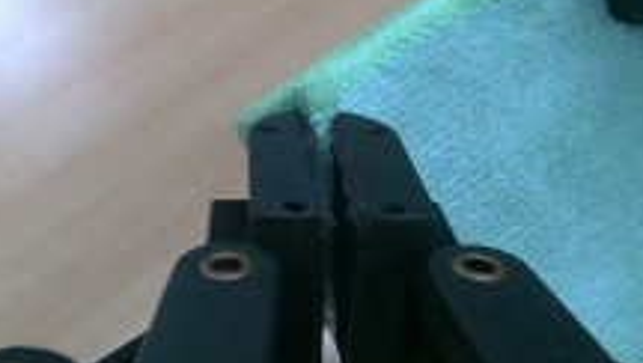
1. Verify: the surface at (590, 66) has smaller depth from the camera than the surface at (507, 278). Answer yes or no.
No
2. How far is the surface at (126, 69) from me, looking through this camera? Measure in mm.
~249 mm
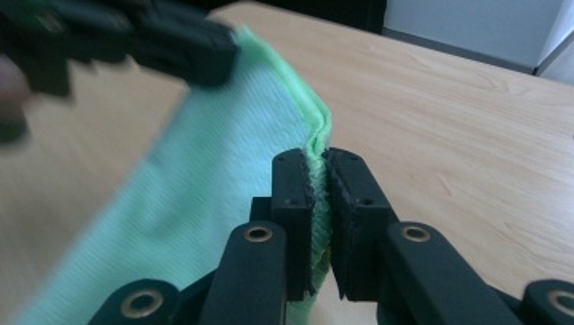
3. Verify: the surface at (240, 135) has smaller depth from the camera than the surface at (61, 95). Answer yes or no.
Yes
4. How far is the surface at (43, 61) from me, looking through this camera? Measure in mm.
~131 mm
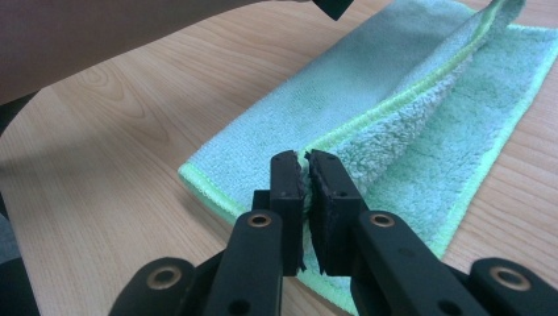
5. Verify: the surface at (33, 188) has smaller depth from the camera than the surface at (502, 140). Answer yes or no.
No
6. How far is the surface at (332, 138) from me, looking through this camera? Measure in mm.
~117 mm
